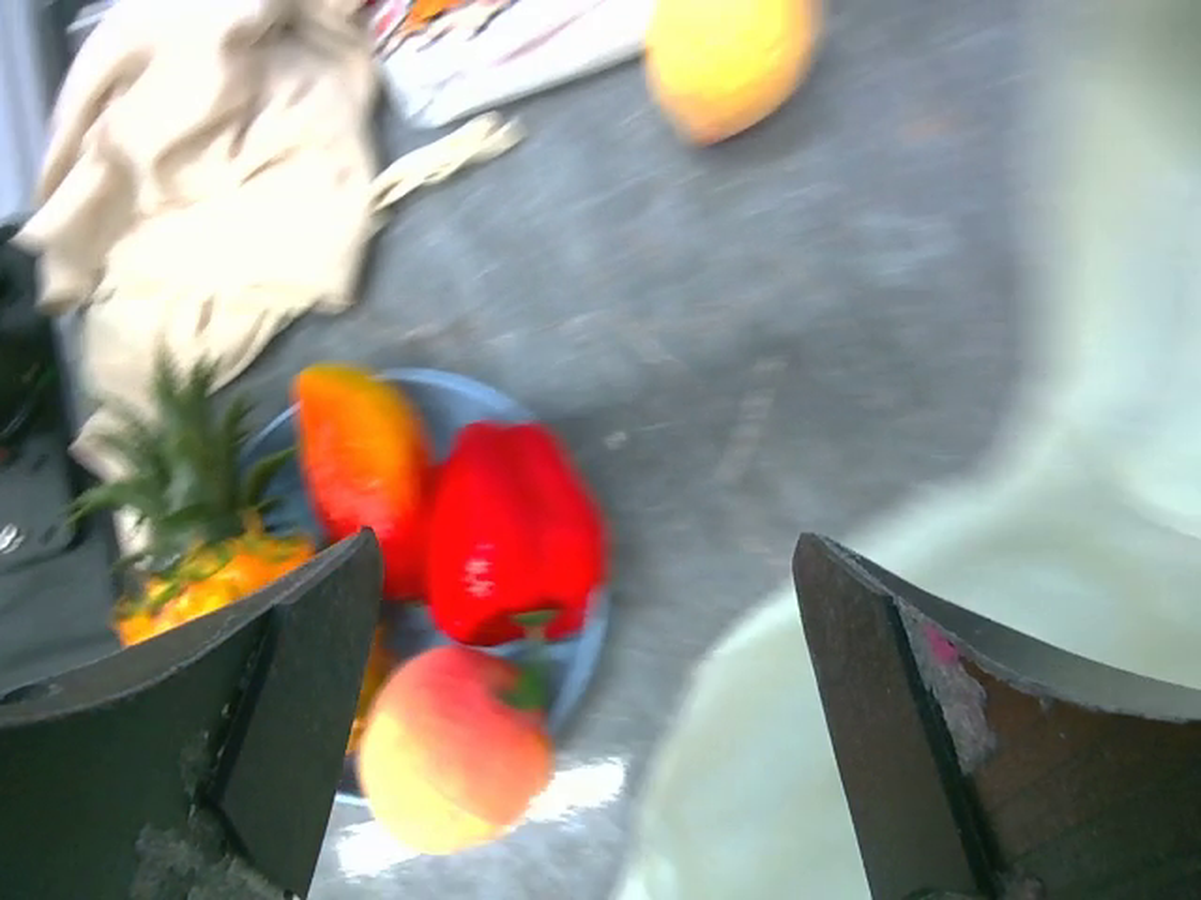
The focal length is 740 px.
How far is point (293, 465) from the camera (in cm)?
35.1
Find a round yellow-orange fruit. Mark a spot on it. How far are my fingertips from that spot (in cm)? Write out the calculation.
Where the fingertips would meet: pixel (587, 554), depth: about 14.9 cm
Round yellow-orange fruit: pixel (727, 60), depth: about 32.7 cm
Forward = object depth - fingertip depth = 32.7 - 14.9 = 17.8 cm
Right of the fingertips: about 6.0 cm
Down from the fingertips: about -19.6 cm
Straight-line distance = sqrt(forward^2 + right^2 + down^2) = sqrt(17.8^2 + 6.0^2 + (-19.6)^2) = 27.1 cm
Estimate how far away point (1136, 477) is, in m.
0.33
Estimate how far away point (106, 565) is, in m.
0.39
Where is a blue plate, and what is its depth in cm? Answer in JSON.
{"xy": [453, 402], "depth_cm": 35.2}
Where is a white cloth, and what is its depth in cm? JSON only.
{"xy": [1070, 542], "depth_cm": 32.5}
